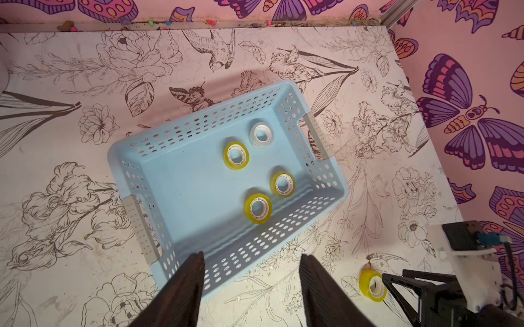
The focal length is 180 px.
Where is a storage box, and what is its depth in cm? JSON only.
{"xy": [184, 181], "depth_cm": 31.3}
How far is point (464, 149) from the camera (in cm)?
47.1
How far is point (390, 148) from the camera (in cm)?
44.2
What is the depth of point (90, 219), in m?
0.273
